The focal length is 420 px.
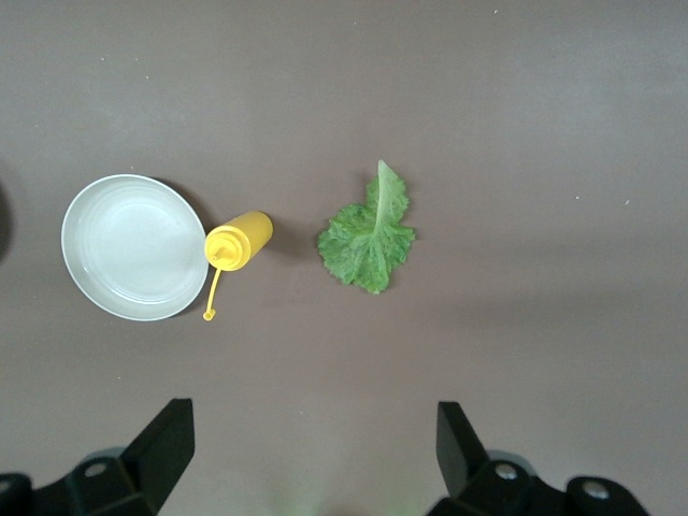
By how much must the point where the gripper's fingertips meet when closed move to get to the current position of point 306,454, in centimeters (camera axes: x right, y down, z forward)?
(-5.1, 24.1, 47.5)

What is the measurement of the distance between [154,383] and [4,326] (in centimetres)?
23.1

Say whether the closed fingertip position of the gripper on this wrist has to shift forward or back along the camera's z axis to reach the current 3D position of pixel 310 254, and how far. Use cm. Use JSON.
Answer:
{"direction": "forward", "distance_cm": 40.1}

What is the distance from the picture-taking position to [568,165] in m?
0.526

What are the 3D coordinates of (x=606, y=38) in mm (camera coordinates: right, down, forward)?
(309, -264, 490)

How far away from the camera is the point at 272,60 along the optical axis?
0.508 meters

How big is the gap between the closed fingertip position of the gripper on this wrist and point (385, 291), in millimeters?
415

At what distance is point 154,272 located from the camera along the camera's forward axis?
0.571 metres

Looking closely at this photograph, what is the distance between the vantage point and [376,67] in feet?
1.660

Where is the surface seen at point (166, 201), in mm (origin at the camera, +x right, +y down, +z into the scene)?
(-238, -76, 545)

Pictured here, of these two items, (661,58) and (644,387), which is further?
(644,387)

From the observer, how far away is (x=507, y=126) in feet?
1.697

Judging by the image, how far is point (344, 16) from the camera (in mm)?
493

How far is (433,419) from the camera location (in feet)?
2.025

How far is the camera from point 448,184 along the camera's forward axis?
537 millimetres

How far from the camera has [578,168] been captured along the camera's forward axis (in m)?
0.526

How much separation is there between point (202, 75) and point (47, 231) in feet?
1.005

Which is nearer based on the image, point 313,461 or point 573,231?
point 573,231

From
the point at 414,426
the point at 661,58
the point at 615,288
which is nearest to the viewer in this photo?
the point at 661,58

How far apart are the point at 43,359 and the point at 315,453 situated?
43.2 cm

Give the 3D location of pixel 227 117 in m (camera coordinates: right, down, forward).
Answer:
(-0.151, -0.180, 0.525)

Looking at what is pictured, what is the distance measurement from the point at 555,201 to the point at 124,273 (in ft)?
1.928

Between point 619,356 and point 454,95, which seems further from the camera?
point 619,356

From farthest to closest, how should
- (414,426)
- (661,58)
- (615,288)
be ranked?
(414,426) → (615,288) → (661,58)

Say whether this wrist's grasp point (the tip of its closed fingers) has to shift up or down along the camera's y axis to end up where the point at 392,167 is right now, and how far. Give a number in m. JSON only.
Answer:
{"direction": "up", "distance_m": 0.178}

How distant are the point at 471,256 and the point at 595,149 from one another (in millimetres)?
202

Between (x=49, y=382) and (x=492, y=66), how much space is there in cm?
76.6
